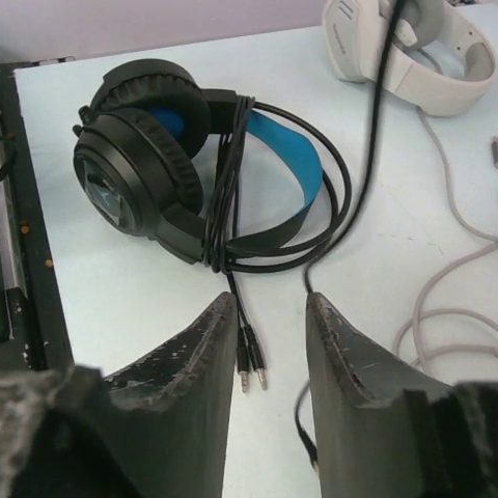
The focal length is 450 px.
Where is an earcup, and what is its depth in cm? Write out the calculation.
Position in the image: (137, 118)
Edge pixels: (130, 108), (203, 204)
Size in pixels = √((203 − 130)² + (204 − 108)²) = 121 px
Real size ≈ 8.4 cm
Distance = focal length × real size ÷ size in pixels = 450 × 8.4 ÷ 121 = 31.2 cm
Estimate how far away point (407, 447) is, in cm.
4.5
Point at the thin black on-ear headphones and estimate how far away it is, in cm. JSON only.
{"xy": [140, 187], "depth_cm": 30.6}
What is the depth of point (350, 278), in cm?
36.8
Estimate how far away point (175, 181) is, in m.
0.314
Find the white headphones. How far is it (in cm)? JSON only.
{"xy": [434, 21], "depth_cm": 54.0}
